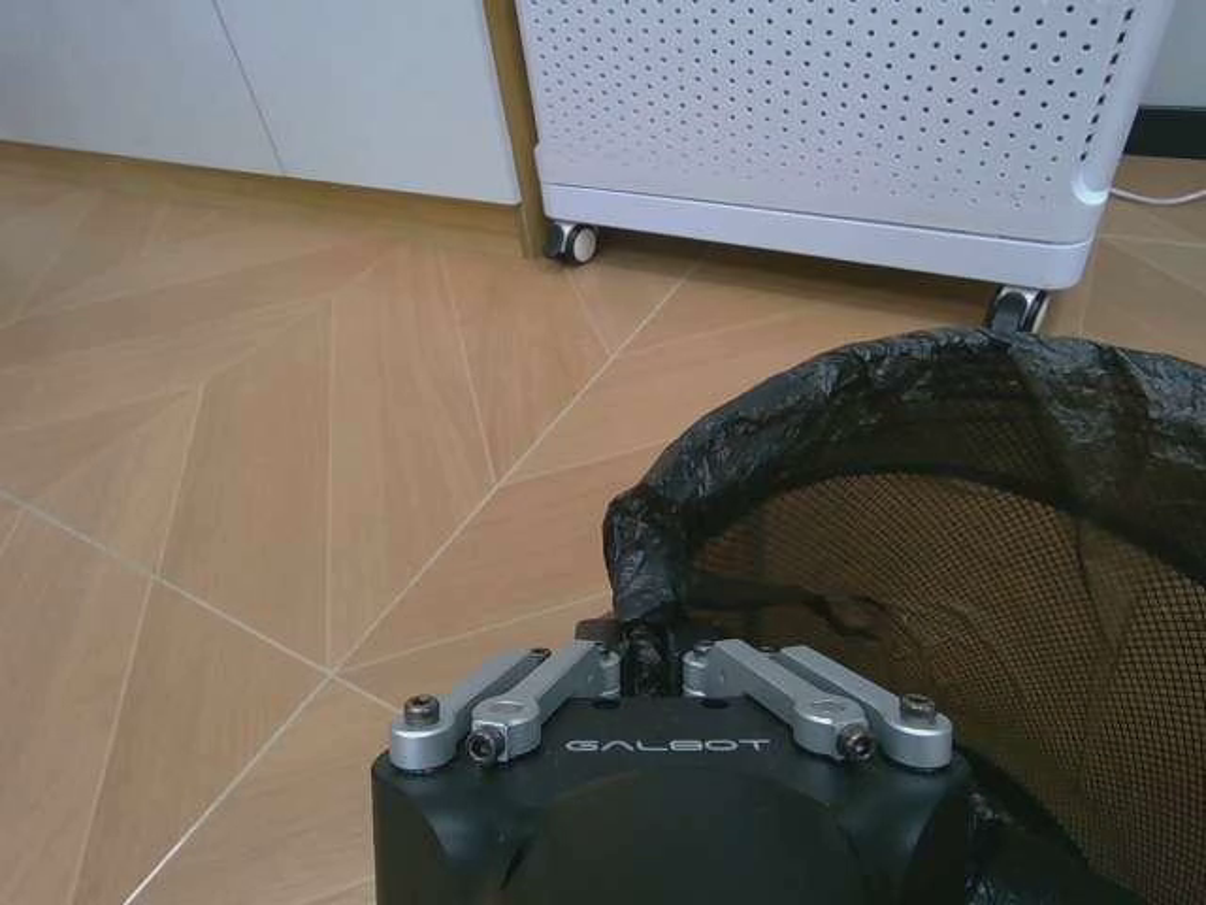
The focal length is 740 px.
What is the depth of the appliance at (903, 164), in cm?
68.7
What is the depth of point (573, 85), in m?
0.733
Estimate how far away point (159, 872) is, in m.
0.427
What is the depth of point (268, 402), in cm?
76.7
